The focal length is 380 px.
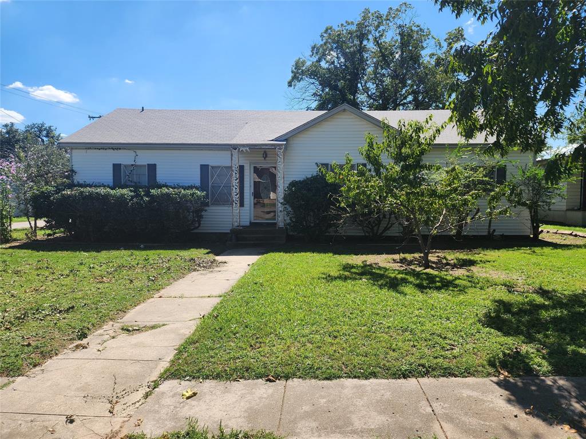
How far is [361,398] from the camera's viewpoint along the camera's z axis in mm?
3291

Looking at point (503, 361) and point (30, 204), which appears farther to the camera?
point (30, 204)

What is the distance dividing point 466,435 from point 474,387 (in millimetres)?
746

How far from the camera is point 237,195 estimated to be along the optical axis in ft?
44.0

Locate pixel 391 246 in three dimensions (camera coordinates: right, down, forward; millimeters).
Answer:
(3099, 835, 11969)

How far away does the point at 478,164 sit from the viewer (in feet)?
42.7

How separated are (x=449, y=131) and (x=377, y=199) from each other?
7.83 meters

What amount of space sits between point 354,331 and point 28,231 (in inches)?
618

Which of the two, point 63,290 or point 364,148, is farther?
point 364,148

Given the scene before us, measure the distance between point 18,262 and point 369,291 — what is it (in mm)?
8688

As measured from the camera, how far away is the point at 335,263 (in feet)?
29.5

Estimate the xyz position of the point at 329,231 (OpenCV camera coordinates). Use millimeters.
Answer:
(1250, 397, 12914)

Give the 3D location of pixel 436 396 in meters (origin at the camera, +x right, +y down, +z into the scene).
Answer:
(1.25, 1.54, 3.30)

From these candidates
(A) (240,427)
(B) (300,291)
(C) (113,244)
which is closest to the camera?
(A) (240,427)

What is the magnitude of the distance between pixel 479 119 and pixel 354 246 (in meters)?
5.84

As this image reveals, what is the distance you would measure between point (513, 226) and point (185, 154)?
12557 mm

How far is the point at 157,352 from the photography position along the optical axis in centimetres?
430

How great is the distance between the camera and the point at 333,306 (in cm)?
556

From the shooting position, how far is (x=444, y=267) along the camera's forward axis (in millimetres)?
8742

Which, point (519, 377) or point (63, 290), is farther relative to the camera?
point (63, 290)

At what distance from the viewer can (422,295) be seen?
6.19m

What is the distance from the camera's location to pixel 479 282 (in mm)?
7133

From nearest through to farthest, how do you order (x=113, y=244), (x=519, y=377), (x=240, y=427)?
(x=240, y=427) < (x=519, y=377) < (x=113, y=244)
